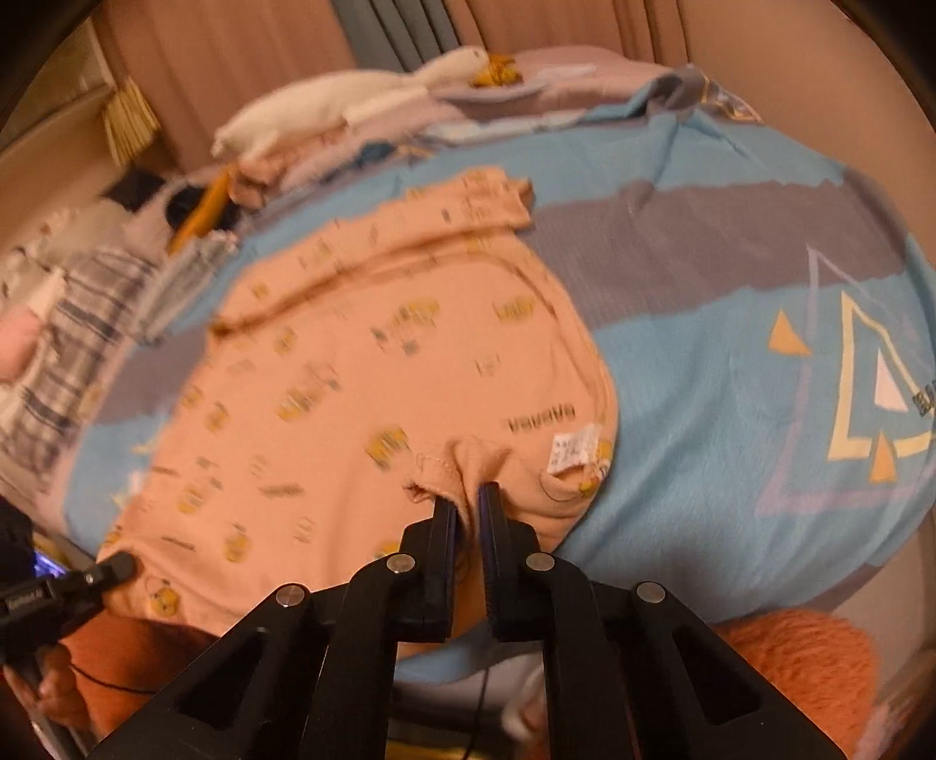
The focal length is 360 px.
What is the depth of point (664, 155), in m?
0.28
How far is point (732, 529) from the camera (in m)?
0.11
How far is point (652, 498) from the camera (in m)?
0.13
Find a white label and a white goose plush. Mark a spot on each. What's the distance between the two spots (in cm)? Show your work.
White label: pixel (573, 449), depth: about 14.0 cm
White goose plush: pixel (355, 104), depth: about 60.8 cm
Difference in the image plane: about 78.4 cm
Depth difference = 60.8 - 14.0 = 46.8 cm
Distance = sqrt(difference in the image plane^2 + depth difference^2) = sqrt(78.4^2 + 46.8^2) = 91.3 cm
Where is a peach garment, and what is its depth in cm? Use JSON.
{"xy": [404, 357], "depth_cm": 20.9}
